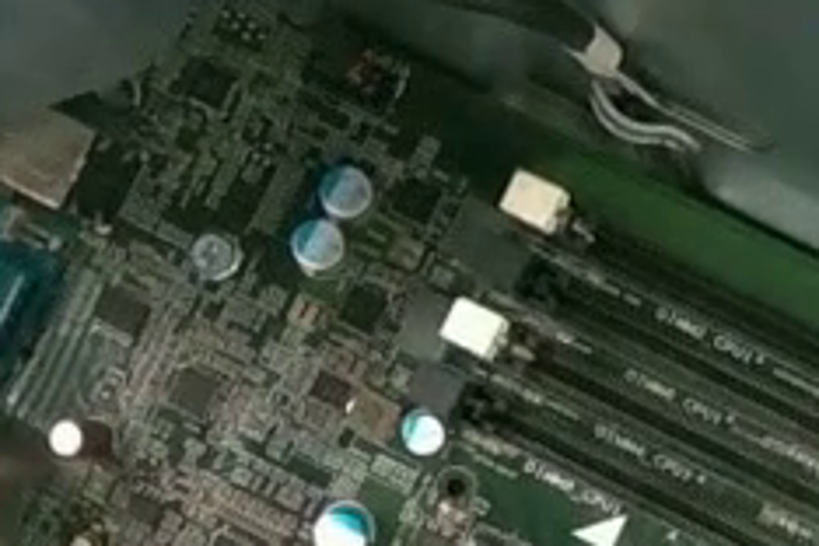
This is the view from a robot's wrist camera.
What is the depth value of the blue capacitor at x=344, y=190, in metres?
The blue capacitor at x=344, y=190 is at a depth of 0.208 meters.
